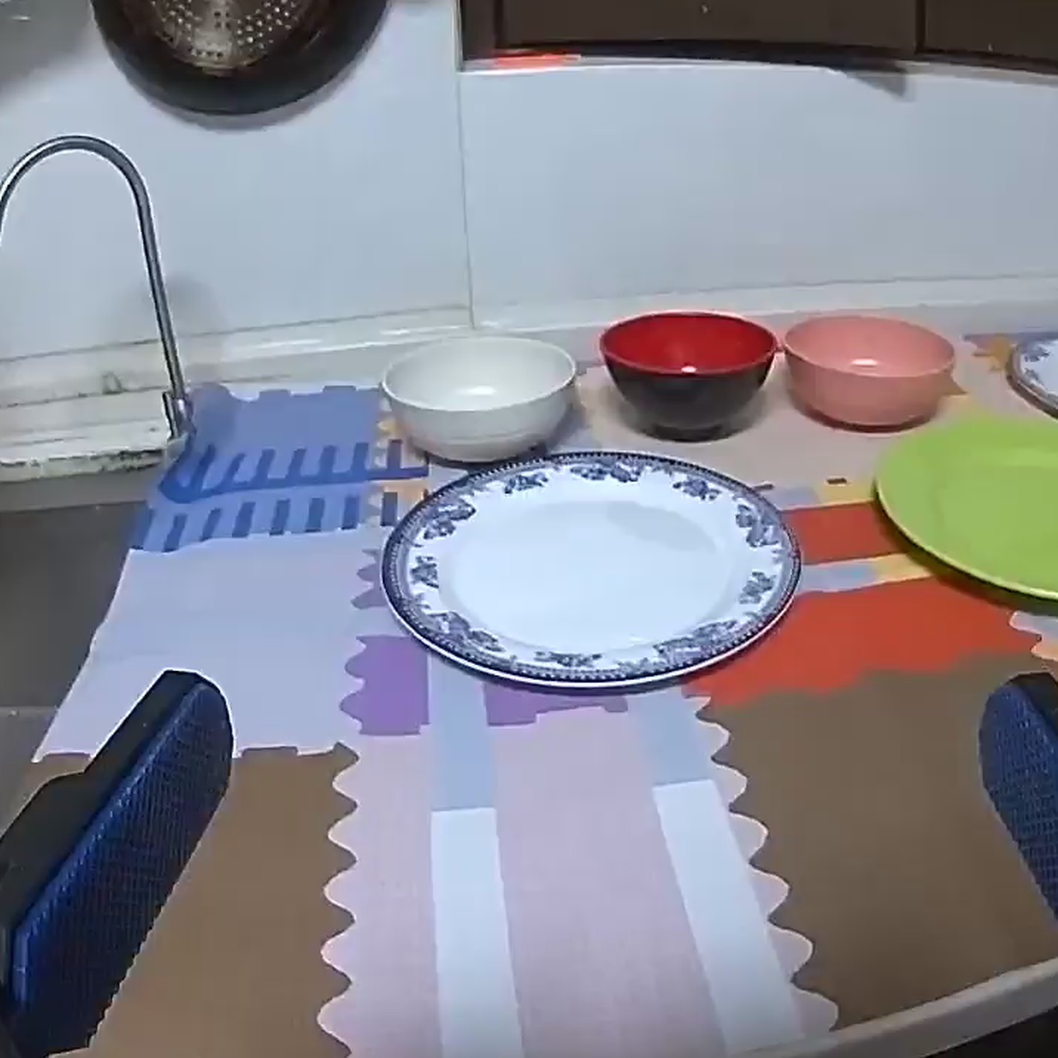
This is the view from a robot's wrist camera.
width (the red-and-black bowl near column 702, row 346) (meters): 0.10
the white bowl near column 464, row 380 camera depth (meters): 0.64
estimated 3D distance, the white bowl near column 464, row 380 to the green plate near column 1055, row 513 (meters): 0.41
